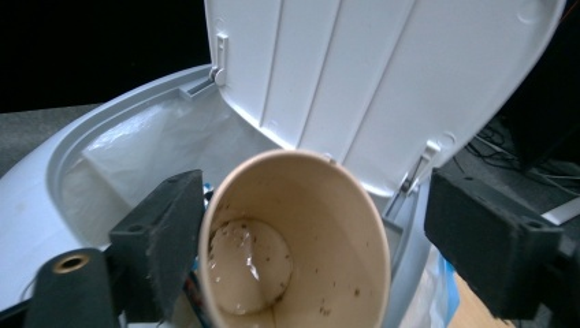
proximity winner the point at 428,264 vs the point at 285,145 ... The point at 428,264
dist the point at 490,261 to the point at 428,264 ... 7.8 cm
greater camera distance (the point at 260,40, the point at 391,67) ... The point at 260,40
camera proximity the point at 322,78 vs the point at 490,261 ... The point at 490,261
lens-to-point at 304,26 distance ... 15.9 cm
straight-line distance the point at 391,67 to the point at 322,78 ... 4.0 cm
